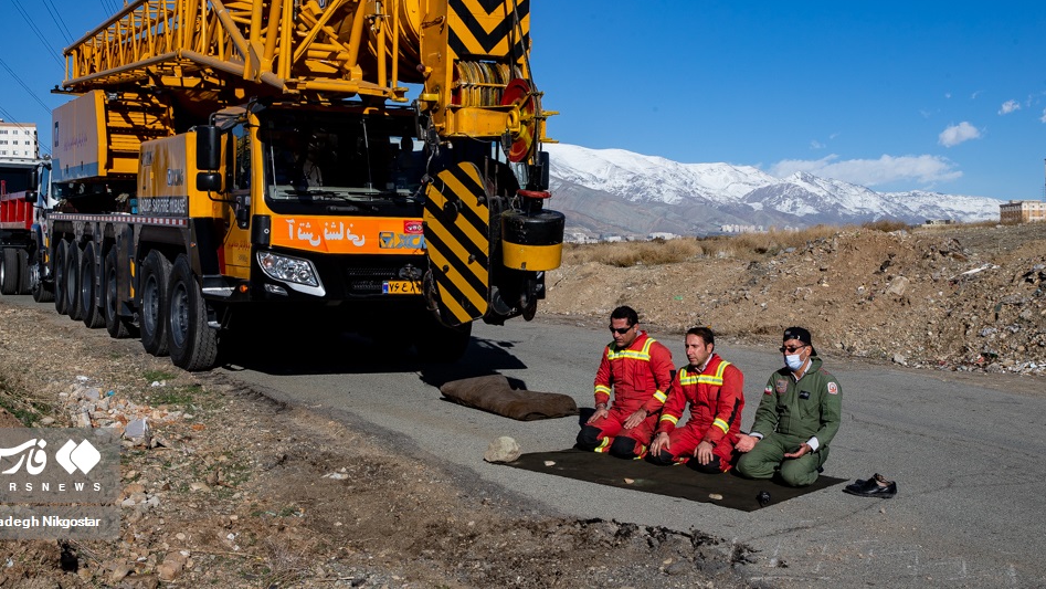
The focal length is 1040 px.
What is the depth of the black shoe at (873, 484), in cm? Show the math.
Edge pixels: (845, 487), (897, 491)
Physical size across the view ≈ 32.6 cm
Size in the image = √((897 - 845)² + (491 - 487)²) = 52 px
Depth = focal length × physical size / size in the image = 1040 × 32.6 / 52 = 652.0 cm
